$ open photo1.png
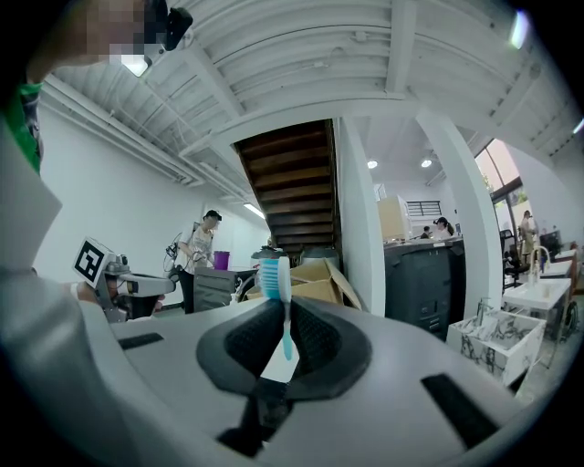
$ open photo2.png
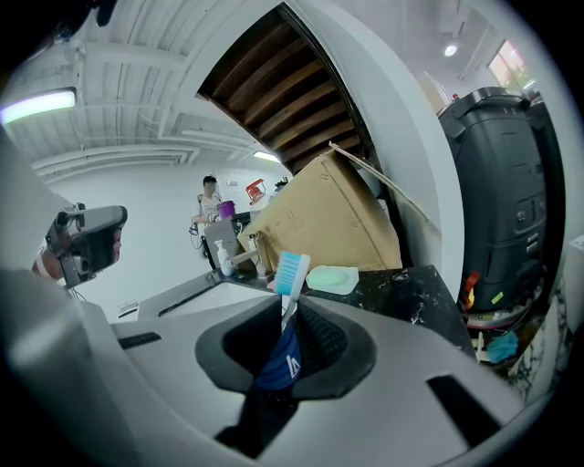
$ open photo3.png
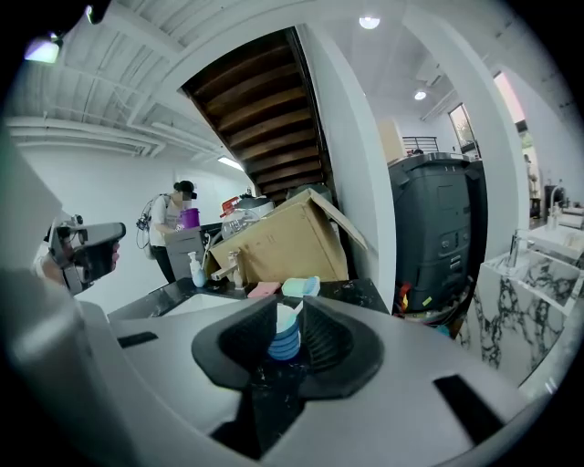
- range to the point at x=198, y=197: 269 centimetres
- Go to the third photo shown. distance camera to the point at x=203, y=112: 119 centimetres
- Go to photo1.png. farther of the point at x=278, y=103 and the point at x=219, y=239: The point at x=219, y=239
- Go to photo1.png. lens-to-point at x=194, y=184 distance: 223 centimetres
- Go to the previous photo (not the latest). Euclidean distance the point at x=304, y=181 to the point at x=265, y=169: 396 centimetres
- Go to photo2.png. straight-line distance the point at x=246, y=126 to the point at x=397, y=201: 208 centimetres
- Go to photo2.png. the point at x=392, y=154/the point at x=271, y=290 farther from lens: The point at x=392, y=154
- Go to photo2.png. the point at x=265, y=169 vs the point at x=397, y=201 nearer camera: The point at x=397, y=201
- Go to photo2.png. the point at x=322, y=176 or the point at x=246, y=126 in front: The point at x=322, y=176
